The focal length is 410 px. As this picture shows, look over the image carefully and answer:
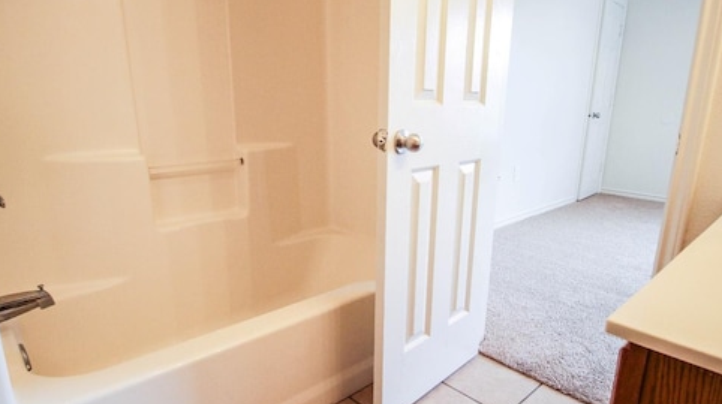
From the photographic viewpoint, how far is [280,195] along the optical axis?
6.56 feet

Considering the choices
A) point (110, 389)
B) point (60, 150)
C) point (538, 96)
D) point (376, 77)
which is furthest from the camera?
point (538, 96)

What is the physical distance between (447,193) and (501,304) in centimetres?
106

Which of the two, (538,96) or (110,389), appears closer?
(110,389)

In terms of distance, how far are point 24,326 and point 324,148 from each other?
4.41ft

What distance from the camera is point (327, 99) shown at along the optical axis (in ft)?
6.79

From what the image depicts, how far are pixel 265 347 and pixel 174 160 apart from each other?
36.4 inches

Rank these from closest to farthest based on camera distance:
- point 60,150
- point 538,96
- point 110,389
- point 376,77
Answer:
point 110,389
point 60,150
point 376,77
point 538,96

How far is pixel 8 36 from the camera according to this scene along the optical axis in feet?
4.43

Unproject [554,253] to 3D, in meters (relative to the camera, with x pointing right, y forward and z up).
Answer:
(1.35, 2.82, -0.36)

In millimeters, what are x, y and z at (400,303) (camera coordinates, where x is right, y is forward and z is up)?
(122, 1245, -308)

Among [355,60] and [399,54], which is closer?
[399,54]

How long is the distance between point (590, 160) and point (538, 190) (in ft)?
3.59

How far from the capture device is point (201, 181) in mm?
1801

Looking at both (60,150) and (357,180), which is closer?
(60,150)

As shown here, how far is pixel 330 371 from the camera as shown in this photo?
1398mm

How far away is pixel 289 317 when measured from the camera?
1273 millimetres

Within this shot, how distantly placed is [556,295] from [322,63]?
5.67 ft

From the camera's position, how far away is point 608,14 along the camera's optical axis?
3915 millimetres

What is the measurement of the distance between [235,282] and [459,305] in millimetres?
982

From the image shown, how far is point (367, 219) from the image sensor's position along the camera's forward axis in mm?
2010

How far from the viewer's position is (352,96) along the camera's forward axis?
1.97 m

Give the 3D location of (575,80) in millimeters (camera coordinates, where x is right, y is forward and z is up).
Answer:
(1991, 3787, 1126)
